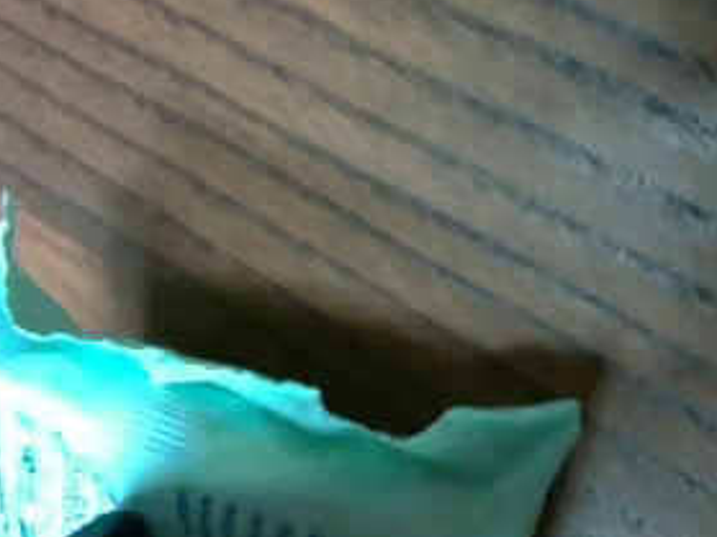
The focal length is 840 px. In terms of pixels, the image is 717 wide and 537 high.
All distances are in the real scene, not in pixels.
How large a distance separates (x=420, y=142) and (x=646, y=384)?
0.042 meters

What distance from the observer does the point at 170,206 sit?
0.418 ft

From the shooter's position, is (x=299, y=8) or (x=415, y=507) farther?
(x=299, y=8)

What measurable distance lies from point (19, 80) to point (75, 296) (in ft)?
0.110

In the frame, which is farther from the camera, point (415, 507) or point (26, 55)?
point (26, 55)

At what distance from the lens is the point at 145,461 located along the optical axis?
0.318 ft

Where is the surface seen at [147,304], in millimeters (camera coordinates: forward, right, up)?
(133, -30, -5)

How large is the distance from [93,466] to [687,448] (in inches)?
2.71

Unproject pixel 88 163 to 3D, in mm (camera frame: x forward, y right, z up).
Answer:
(133, -39, 16)

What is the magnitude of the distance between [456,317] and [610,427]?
0.024 metres

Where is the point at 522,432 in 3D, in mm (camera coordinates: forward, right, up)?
(95, 19, -19)

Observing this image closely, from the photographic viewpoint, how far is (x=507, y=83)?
100mm

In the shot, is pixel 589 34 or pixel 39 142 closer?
pixel 589 34

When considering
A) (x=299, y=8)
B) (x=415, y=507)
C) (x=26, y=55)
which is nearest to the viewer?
(x=415, y=507)

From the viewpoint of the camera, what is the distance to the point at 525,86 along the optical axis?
0.098 metres

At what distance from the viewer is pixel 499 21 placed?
0.099 meters

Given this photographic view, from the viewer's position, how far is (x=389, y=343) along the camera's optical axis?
0.114 m

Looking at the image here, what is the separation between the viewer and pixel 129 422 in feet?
0.323

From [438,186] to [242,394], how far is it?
0.035 m

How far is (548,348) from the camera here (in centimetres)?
10.3

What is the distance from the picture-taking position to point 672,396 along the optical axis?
3.80 inches

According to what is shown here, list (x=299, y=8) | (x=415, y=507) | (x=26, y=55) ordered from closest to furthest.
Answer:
(x=415, y=507) → (x=299, y=8) → (x=26, y=55)
